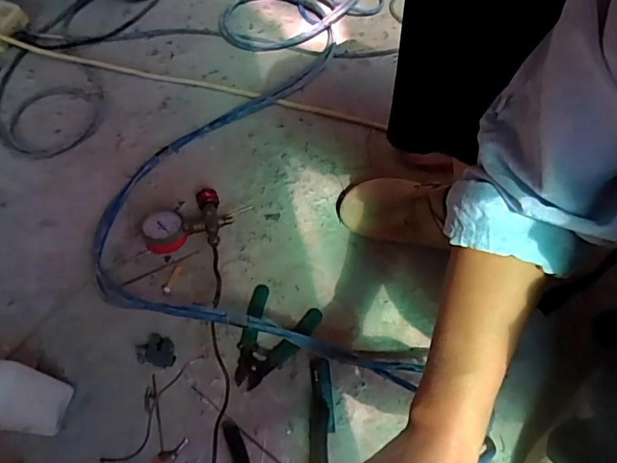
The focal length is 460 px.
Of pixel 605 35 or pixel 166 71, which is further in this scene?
pixel 166 71

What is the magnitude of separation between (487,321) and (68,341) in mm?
524

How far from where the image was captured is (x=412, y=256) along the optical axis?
25.65 inches

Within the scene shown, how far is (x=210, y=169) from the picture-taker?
0.738 m

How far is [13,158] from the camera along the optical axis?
75.0 cm

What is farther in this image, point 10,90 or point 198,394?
point 10,90

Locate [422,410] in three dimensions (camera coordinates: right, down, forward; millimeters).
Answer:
(82, 129, 328)

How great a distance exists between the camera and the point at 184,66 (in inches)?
34.02

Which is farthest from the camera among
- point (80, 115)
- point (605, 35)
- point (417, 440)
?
point (80, 115)

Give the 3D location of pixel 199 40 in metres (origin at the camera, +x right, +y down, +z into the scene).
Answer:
(-0.208, -0.367, 0.893)

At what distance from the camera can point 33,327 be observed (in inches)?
24.14

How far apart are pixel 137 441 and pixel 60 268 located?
0.883 feet

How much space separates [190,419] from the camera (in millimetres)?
562

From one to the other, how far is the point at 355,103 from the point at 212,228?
13.95 inches

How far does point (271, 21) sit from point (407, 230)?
21.53 inches

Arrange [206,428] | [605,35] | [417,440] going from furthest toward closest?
[206,428] → [417,440] → [605,35]

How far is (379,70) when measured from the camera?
0.853 metres

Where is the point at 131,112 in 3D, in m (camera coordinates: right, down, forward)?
(-0.303, -0.205, 0.806)

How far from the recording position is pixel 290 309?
0.626 metres

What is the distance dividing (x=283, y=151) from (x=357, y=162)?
12.3cm

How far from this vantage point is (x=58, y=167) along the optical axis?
0.744 metres

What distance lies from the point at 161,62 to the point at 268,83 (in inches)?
8.16

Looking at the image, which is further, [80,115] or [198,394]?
[80,115]
